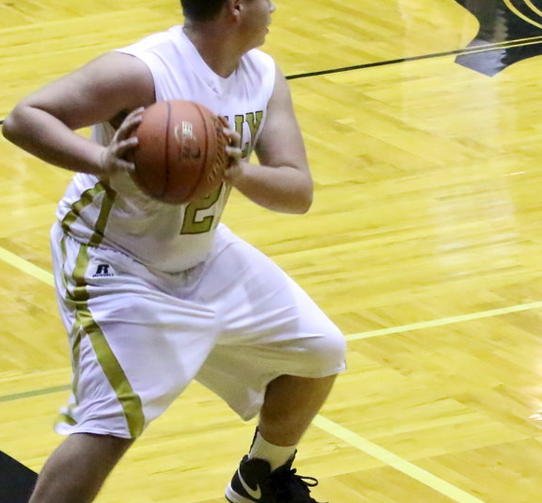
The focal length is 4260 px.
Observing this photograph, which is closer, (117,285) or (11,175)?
(117,285)

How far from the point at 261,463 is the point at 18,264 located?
3.57 m

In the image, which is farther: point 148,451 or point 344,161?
point 344,161

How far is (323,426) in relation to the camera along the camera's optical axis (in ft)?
36.0

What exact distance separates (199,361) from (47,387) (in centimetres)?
260

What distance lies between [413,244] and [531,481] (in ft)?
10.1

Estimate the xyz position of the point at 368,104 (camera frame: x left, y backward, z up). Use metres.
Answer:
(-0.36, -15.76, 0.55)

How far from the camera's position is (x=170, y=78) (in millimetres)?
8670

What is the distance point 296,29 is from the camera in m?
17.4

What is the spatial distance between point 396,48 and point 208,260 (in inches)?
316

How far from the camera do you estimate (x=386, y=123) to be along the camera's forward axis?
15381mm

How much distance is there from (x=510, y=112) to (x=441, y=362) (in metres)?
3.95

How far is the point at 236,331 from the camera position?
902 cm

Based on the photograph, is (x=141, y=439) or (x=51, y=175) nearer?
(x=141, y=439)

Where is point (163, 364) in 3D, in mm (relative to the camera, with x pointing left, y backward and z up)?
(220, -8748, -232)

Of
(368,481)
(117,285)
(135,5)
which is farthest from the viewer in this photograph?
(135,5)

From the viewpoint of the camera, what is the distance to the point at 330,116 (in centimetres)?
1552

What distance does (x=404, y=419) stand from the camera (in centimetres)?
1104

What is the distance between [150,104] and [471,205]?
536 cm

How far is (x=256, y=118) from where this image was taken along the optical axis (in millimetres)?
8922

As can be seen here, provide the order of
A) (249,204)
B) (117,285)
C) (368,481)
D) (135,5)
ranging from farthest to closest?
(135,5) → (249,204) → (368,481) → (117,285)

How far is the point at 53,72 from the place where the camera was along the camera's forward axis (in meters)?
16.4

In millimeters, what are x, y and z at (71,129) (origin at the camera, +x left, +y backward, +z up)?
(398, -8496, 244)
